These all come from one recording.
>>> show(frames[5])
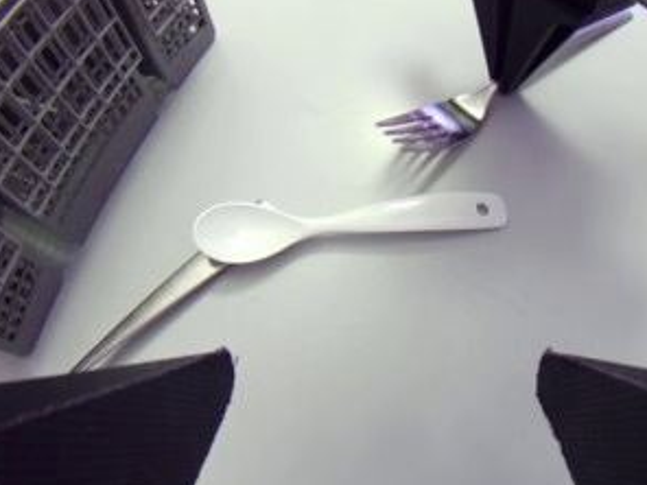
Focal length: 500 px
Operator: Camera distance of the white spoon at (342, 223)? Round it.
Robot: 0.20 m
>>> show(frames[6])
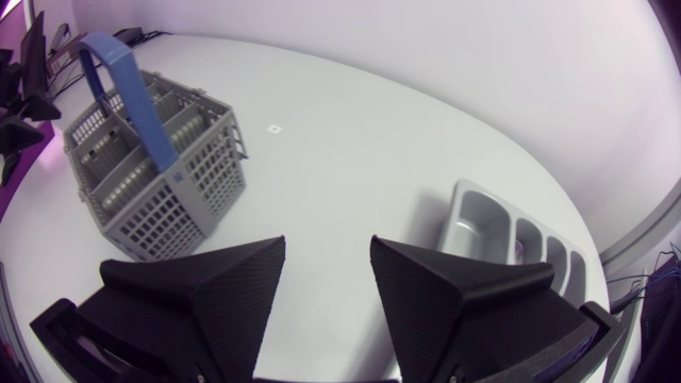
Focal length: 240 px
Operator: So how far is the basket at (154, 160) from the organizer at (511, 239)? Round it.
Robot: 0.34 m
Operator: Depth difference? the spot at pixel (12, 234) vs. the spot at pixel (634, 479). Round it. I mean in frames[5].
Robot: 0.12 m
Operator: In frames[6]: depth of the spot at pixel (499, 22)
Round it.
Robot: 0.29 m
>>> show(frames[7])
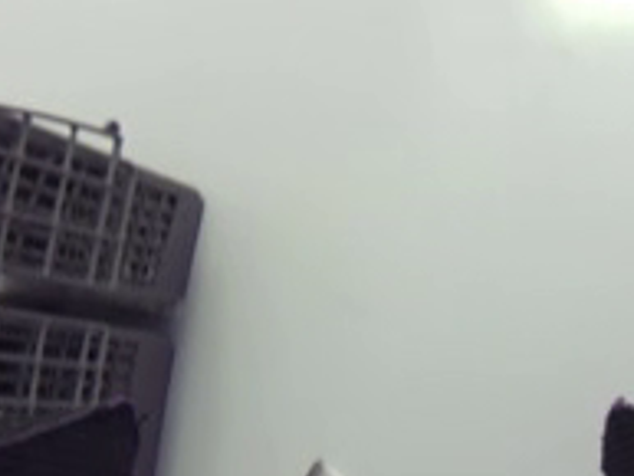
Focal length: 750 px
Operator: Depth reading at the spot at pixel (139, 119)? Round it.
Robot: 0.33 m
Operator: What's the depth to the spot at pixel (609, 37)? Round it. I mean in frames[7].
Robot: 0.22 m
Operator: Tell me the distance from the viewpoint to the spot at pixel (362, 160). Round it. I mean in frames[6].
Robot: 0.33 m
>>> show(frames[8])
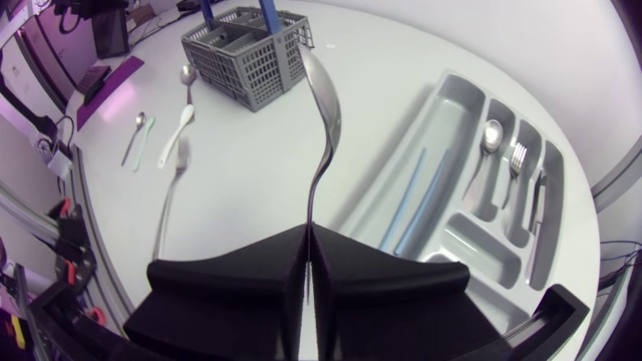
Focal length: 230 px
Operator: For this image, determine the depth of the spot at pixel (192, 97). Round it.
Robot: 0.41 m
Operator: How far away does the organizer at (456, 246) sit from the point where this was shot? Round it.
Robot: 0.22 m
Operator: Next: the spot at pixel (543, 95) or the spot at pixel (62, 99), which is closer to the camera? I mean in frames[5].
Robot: the spot at pixel (62, 99)
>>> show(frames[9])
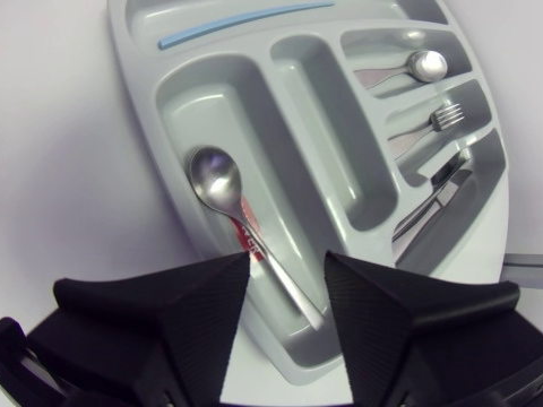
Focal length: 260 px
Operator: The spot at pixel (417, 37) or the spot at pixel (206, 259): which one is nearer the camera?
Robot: the spot at pixel (206, 259)
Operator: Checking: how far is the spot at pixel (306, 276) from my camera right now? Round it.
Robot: 0.17 m
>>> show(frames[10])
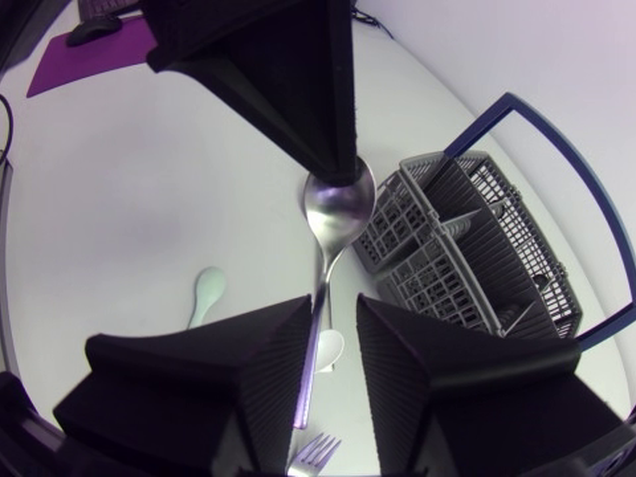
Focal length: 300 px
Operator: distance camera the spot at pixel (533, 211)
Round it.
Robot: 0.50 m
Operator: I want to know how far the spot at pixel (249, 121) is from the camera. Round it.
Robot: 0.08 m
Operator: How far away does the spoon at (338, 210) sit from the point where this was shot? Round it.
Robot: 0.11 m
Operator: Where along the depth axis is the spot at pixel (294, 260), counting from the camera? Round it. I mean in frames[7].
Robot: 0.27 m
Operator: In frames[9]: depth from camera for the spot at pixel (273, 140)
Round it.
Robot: 0.14 m
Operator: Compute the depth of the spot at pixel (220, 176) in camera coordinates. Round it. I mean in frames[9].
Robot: 0.14 m
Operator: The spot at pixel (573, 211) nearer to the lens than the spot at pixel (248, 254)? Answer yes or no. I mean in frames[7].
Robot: yes
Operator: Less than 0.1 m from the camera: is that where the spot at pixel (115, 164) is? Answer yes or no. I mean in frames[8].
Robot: no
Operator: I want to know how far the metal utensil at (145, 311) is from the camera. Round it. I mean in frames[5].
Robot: 0.21 m
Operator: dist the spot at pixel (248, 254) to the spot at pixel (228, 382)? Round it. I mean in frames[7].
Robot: 0.05 m
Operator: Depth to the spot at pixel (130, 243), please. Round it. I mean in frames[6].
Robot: 0.13 m
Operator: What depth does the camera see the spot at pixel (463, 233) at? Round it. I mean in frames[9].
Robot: 0.17 m
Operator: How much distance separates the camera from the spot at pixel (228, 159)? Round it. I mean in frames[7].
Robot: 0.30 m
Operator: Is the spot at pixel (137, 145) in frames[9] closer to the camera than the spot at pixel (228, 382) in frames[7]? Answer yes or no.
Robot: yes
